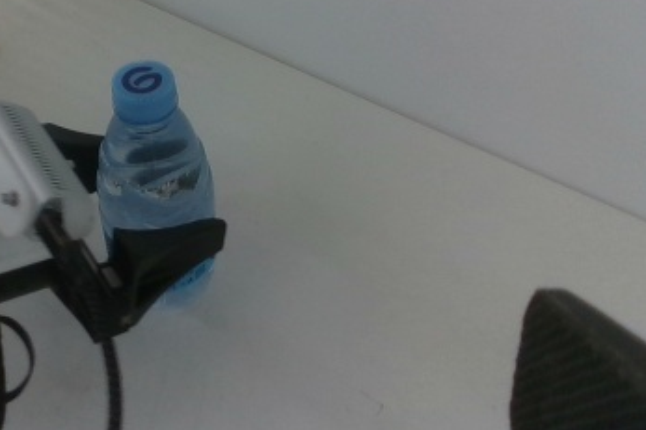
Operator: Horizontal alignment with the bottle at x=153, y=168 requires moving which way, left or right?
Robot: For the bottle at x=153, y=168, it's left.
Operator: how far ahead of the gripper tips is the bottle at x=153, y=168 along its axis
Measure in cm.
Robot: Around 29.0 centimetres to go.
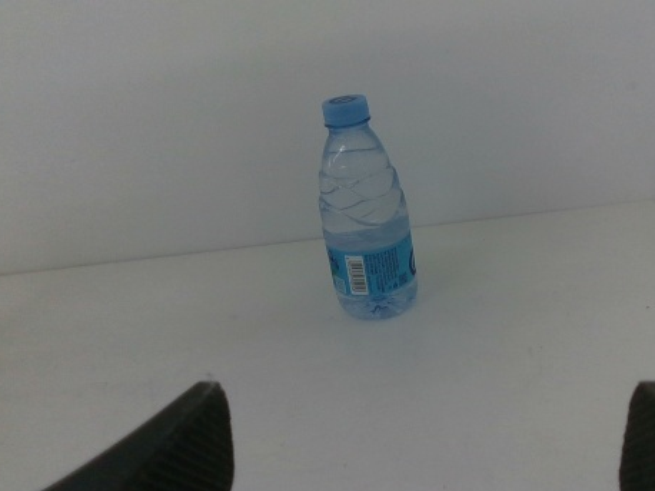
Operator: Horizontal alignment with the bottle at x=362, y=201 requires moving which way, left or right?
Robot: For the bottle at x=362, y=201, it's left.
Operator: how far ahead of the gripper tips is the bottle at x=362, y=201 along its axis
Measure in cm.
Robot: Around 33.6 centimetres to go.
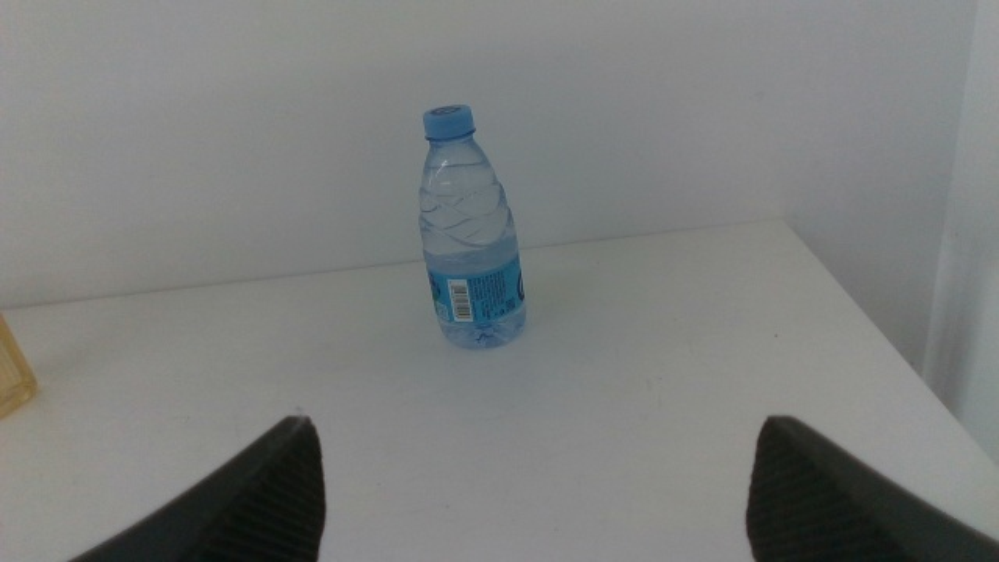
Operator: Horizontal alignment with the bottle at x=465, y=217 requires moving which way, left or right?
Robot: For the bottle at x=465, y=217, it's left.
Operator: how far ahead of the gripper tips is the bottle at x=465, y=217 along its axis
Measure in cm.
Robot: Around 33.7 centimetres to go.
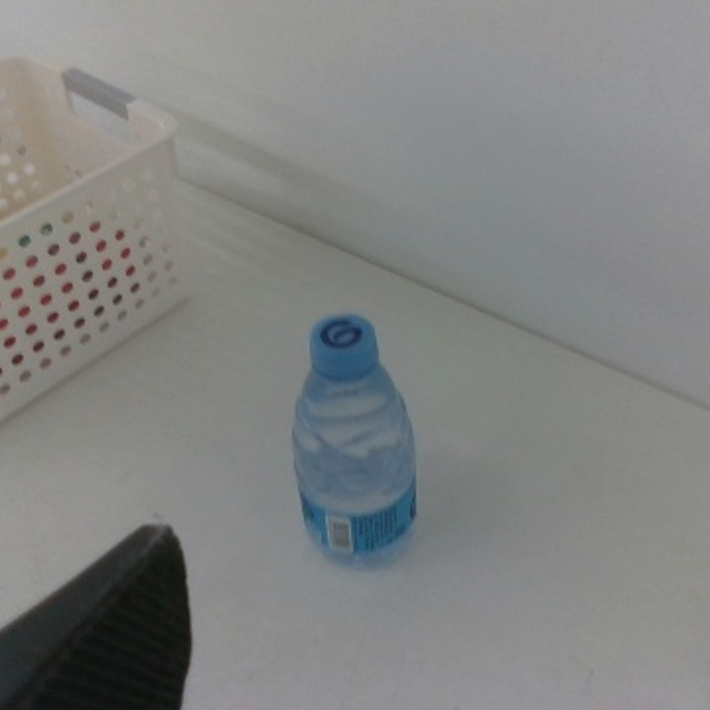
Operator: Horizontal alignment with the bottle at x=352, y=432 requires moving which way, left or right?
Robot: For the bottle at x=352, y=432, it's left.
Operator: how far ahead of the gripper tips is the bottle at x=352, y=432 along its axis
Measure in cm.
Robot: Around 29.3 centimetres to go.
